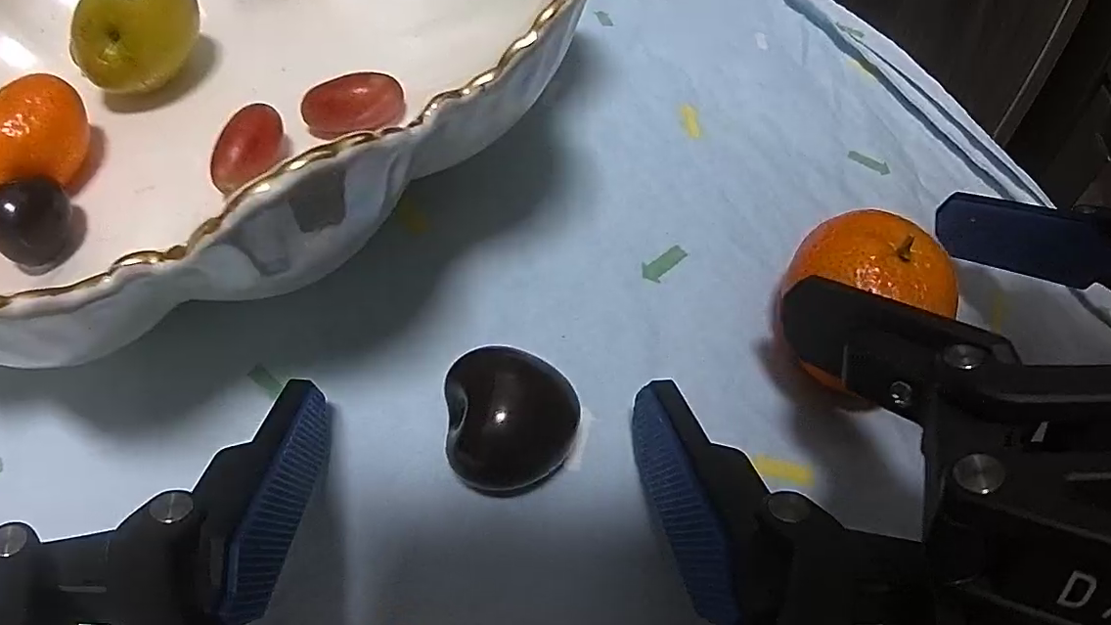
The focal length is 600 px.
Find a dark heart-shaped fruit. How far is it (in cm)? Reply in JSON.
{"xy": [509, 415], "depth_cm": 10.6}
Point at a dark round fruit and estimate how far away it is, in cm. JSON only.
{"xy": [29, 223], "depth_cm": 13.1}
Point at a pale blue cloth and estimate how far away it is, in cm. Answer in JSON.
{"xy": [732, 40], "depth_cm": 21.1}
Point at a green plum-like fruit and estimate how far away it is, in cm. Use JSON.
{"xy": [134, 35], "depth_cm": 16.4}
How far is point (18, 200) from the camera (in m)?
0.13
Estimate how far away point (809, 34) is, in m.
0.22
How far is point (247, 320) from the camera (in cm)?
14.2
